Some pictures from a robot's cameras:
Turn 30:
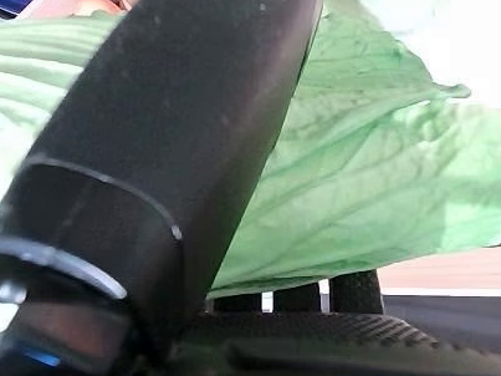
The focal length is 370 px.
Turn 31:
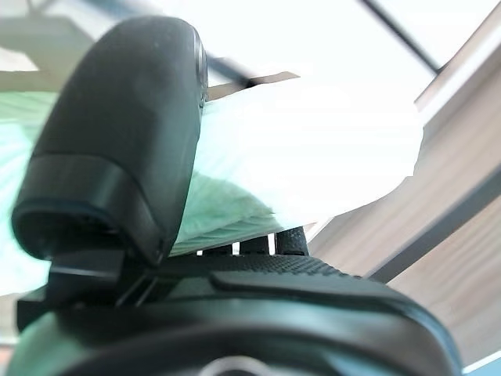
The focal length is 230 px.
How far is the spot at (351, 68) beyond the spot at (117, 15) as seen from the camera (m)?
Roughly 0.036 metres.
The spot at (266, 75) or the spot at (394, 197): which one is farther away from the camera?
The spot at (394, 197) is more distant.
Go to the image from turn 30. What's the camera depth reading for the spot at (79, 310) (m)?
Depth: 0.051 metres.
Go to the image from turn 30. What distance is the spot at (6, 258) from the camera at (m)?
The spot at (6, 258) sits about 0.050 metres away.
